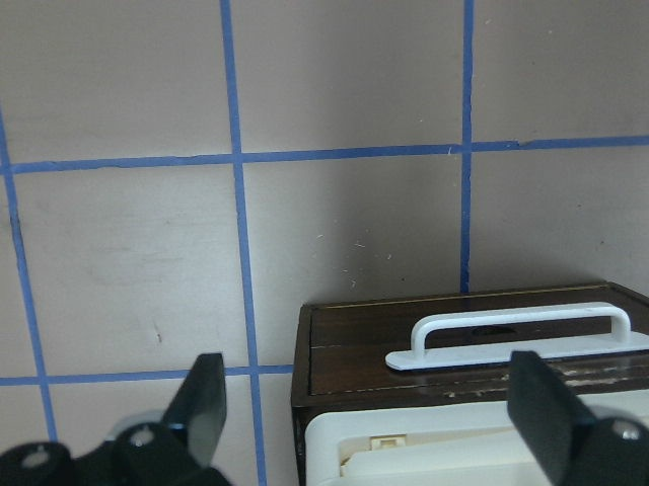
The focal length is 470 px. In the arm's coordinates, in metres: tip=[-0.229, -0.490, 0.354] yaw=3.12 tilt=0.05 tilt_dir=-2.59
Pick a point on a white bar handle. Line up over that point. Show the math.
White bar handle: pixel (621, 339)
Going straight down, the gripper lands at: (337, 218)
Gap right in the picture: about 0.210 m
Gap up in the picture: about -0.073 m
Picture right, in the arm's axes = (cos(yaw), sin(yaw)) = (cos(3.12), sin(3.12)) = (-1.000, 0.022)
Picture up, in the arm's axes = (-sin(yaw), cos(yaw)) = (-0.022, -1.000)
Move = gap right * picture right + gap up * picture up = 0.210 * (-1.000, 0.022) + (-0.073) * (-0.022, -1.000) = (-0.208, 0.078) m
Target = tip + move = (-0.229, -0.490) + (-0.208, 0.078) = (-0.437, -0.412) m
Length of the move = sqrt((-0.208)^2 + 0.078^2) = 0.222 m
Already lined up (within 0.02 m)? 0.222 >= 0.02, so no
